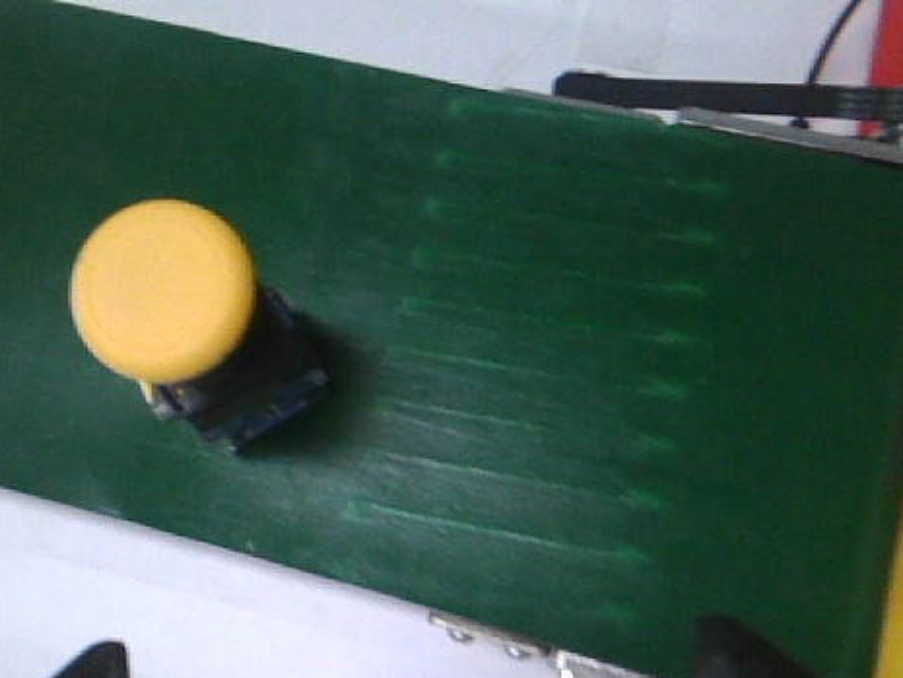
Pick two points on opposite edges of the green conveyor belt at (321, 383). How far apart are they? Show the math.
Real size: about 14.4 cm
Endpoints: (287, 562), (381, 72)
Apparent size = sqrt((381 - 287)^2 + (562 - 72)^2) = 499 px
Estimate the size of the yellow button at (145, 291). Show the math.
Real size: about 4.1 cm
Endpoints: (70, 291), (255, 291)
Apparent size = 255 - 70 = 185 px
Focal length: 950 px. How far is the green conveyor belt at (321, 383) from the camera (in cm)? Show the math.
Depth = focal length * real size / apparent size = 950 * 14.4 / 499 = 27.4 cm
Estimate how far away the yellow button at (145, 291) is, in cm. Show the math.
Depth = focal length * real size / apparent size = 950 * 4.1 / 185 = 21.1 cm
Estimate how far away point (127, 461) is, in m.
0.266
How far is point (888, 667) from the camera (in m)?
0.296
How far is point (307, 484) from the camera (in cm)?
26.0
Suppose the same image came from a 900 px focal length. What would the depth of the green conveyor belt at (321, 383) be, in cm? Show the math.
Depth = focal length * real size / apparent size = 900 * 14.4 / 499 = 26.0 cm
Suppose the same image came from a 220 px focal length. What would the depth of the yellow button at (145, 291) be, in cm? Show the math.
Depth = focal length * real size / apparent size = 220 * 4.1 / 185 = 4.9 cm
